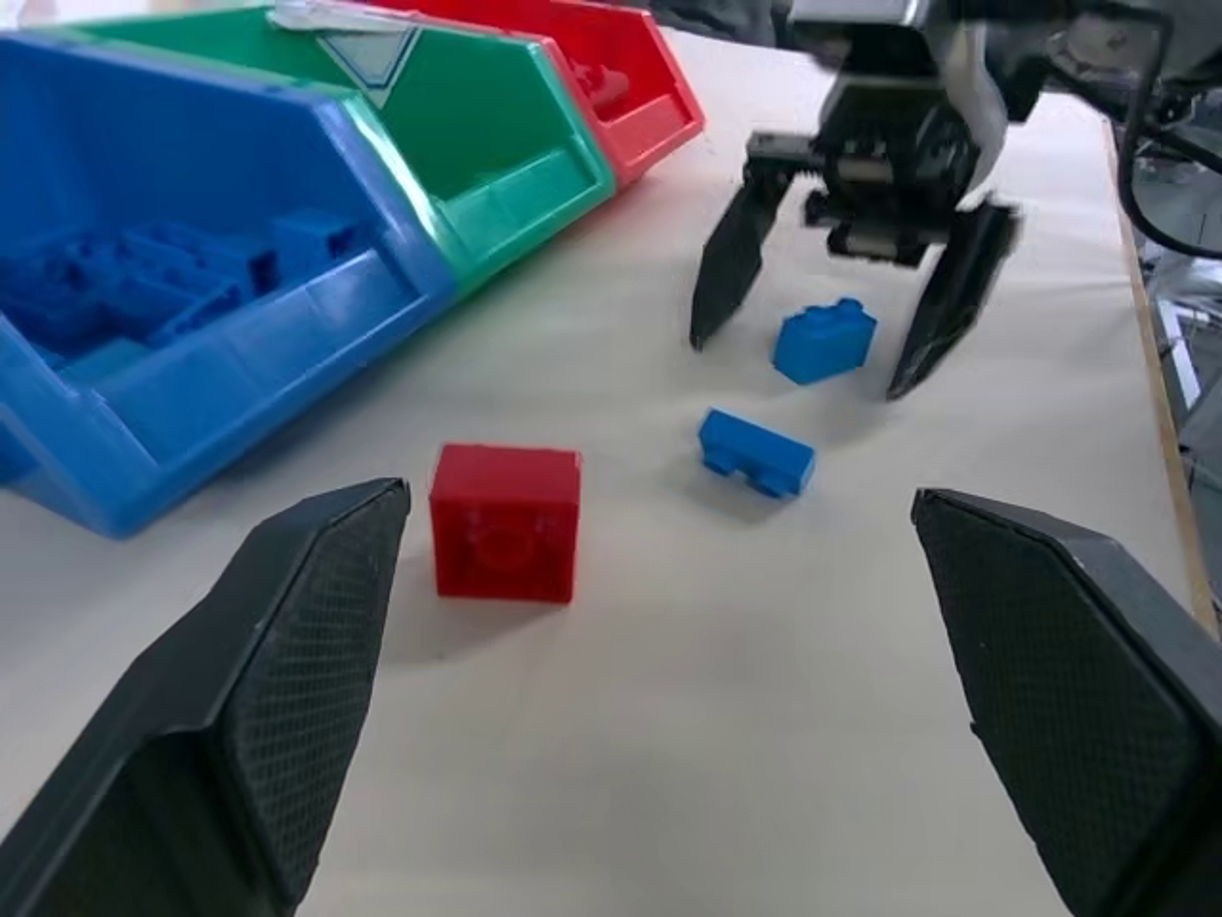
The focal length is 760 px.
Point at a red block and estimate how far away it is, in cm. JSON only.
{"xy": [503, 505], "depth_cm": 15.6}
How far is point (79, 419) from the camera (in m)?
0.146
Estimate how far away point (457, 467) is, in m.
0.162
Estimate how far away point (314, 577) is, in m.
0.071
